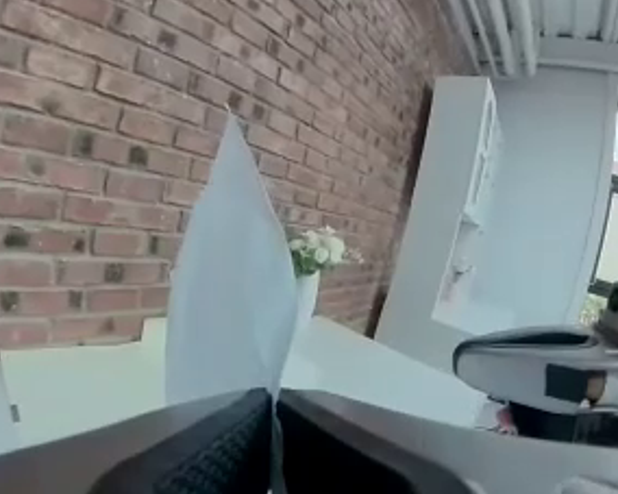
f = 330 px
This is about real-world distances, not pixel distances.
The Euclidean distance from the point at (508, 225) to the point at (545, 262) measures 0.4 m.
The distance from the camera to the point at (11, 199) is 0.4 m.
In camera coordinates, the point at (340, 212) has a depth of 1.2 m.
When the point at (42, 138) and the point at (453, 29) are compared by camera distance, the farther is the point at (453, 29).
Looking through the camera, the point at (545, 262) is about 2.2 m away.
